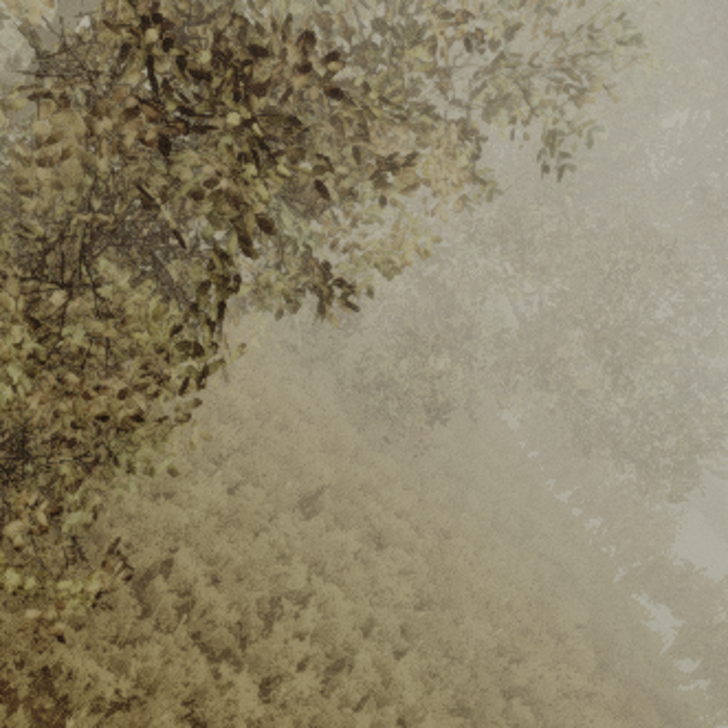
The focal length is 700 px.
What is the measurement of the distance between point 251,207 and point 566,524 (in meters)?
18.6

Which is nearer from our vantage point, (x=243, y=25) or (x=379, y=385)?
(x=243, y=25)

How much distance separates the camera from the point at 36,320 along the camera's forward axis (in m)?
3.61

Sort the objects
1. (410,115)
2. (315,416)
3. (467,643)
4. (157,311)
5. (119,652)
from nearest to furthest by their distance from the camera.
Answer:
(157,311) < (410,115) < (119,652) < (467,643) < (315,416)

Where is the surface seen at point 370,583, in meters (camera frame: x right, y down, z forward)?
(0.02, 3.18, 10.26)

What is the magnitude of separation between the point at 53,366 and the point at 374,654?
672cm

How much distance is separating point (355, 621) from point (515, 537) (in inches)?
289

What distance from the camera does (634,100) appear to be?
15.3 m

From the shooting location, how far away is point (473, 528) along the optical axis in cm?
1372

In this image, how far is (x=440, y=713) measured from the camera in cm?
892

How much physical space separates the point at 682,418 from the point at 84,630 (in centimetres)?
1475

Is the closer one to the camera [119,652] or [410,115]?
[410,115]

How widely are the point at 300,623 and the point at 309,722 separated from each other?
1297 mm

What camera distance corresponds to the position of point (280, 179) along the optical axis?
10.6 feet

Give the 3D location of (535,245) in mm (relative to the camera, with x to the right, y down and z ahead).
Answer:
(3423, -2465, 15293)

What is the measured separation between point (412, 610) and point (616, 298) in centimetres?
863

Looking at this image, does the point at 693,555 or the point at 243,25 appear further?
the point at 693,555

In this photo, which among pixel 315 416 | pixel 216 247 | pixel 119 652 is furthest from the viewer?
pixel 315 416

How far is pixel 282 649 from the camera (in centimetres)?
795

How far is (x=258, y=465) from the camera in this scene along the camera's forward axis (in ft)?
35.0

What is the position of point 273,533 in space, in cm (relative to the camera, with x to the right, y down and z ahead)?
(-132, 238, 977)

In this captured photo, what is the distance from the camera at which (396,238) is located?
5.19m

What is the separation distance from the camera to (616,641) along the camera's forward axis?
1513 cm
